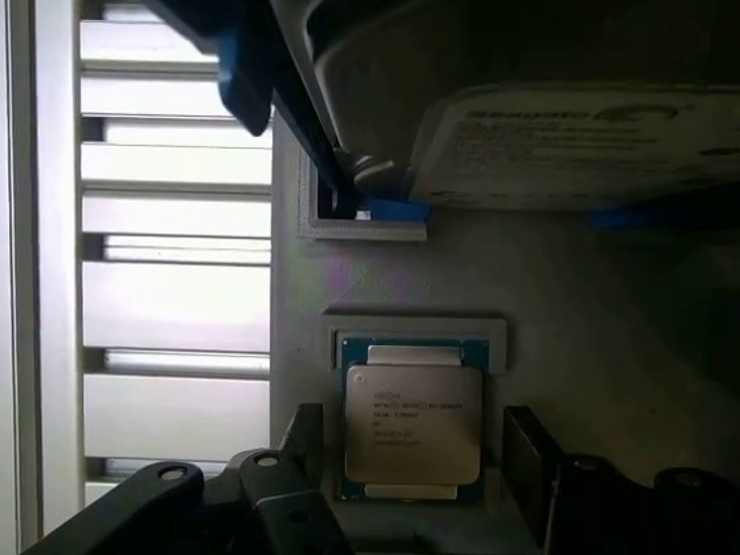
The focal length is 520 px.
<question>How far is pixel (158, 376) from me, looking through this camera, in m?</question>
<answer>0.183 metres</answer>
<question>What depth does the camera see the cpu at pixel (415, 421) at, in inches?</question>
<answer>6.3 inches</answer>
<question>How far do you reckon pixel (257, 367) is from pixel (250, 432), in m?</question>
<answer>0.023 metres</answer>
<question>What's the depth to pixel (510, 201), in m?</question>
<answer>0.141 metres</answer>
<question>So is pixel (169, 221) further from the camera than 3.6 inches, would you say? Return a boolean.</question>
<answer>true</answer>
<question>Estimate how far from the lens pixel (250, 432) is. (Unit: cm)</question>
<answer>18.3 centimetres</answer>
